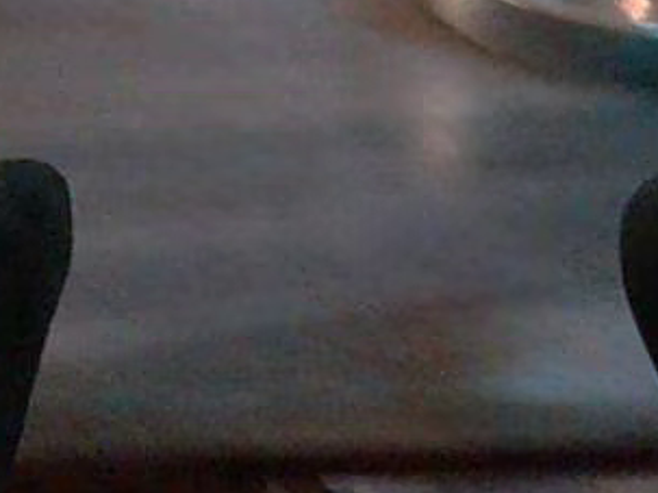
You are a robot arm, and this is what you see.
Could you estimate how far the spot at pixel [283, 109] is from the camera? 20.1 cm.
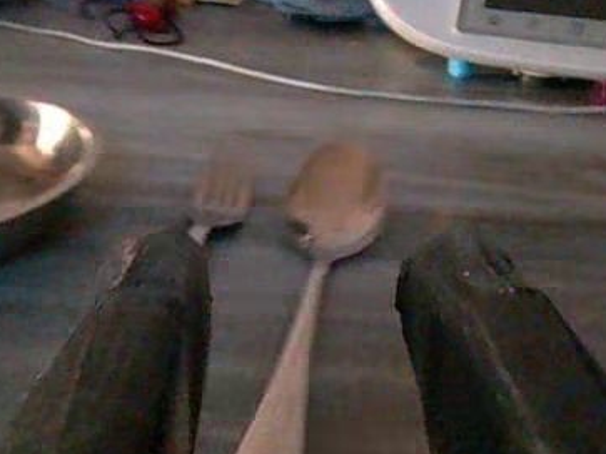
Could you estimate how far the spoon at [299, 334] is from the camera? 21.2 cm.
